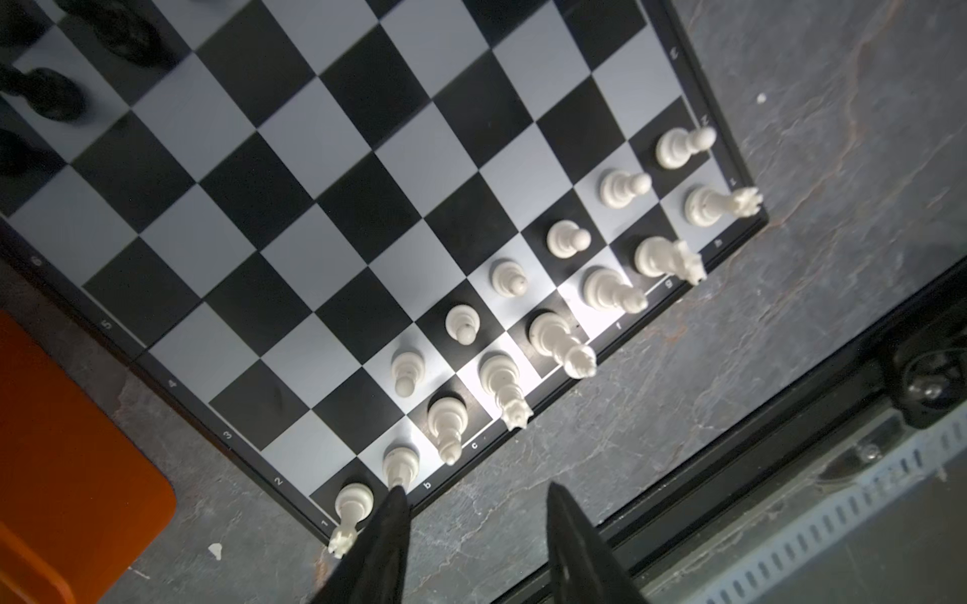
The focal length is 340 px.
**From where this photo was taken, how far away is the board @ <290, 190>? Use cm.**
14.0 centimetres

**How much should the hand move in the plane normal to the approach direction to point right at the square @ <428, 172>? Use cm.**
left: 2.0 centimetres, up: 7.0 centimetres

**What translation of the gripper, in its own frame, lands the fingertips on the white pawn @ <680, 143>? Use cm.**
right: 9.0 centimetres, up: 8.1 centimetres, forward: 10.1 centimetres

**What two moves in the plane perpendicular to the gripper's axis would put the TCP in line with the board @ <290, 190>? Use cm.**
left: 7.7 centimetres, up: 6.5 centimetres

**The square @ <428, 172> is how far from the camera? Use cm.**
14.6 centimetres

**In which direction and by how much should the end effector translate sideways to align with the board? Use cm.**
left: 7.7 centimetres

